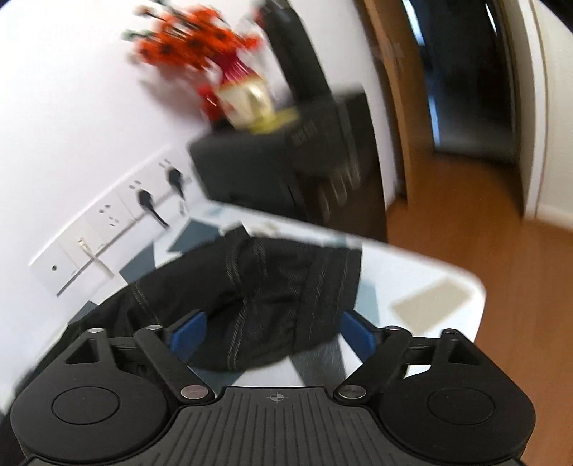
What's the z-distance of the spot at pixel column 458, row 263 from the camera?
Approximately 1037 mm
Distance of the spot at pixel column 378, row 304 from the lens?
Approximately 265 mm
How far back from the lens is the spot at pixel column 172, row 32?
Approximately 359 mm
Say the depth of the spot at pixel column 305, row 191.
Approximately 438 mm
